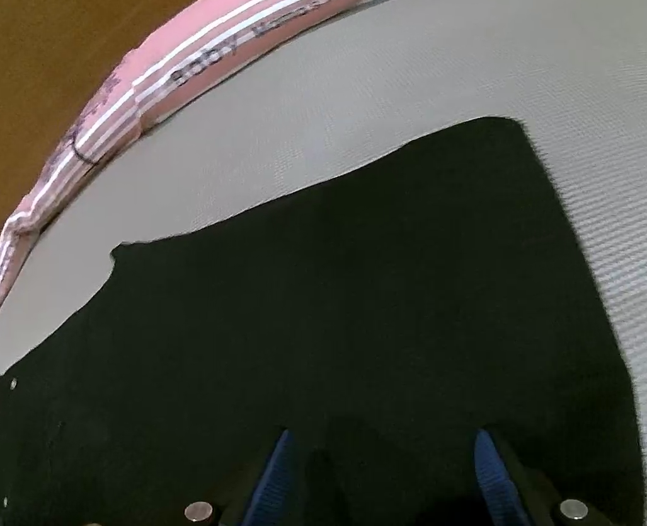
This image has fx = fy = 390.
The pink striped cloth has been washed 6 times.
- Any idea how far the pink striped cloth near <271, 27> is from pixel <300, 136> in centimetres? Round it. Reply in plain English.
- As the crow flies, the pink striped cloth near <271, 27> to pixel <300, 136> is 23 centimeters.
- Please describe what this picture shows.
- A large piece of dark, fabric-like material lies on a pale textured surface, with a pink striped cloth along the upper left and the blue-padded fingers of a gripper at the bottom edge.
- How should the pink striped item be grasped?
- Pinch a fold gently and lift.
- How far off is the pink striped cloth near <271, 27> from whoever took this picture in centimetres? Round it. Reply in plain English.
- The pink striped cloth near <271, 27> is at a depth of 40 centimeters.
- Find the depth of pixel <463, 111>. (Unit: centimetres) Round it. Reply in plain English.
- From the lens, pixel <463, 111> is about 21 centimeters away.
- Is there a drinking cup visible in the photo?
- No, there is not.
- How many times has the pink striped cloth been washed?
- 6 times.
